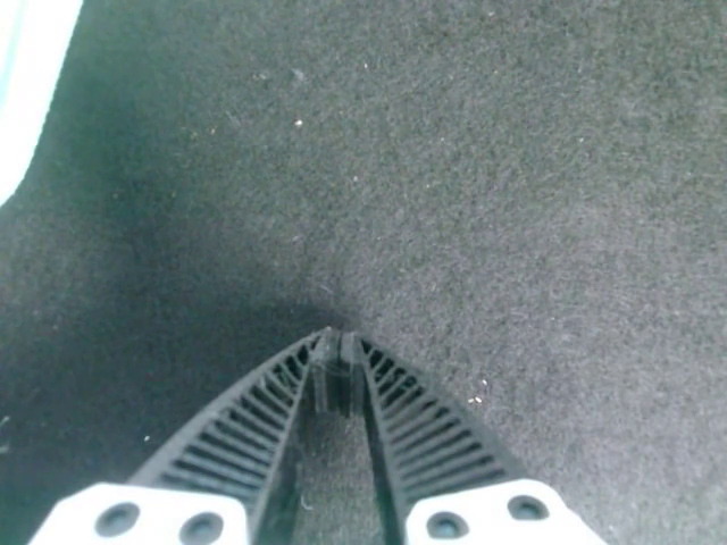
measured depth of the spot at pixel (302, 252): 148 mm
Euclidean the spot at pixel (51, 271)–the spot at pixel (516, 94): 145 mm
the spot at pixel (51, 271) distance to camera: 147 mm
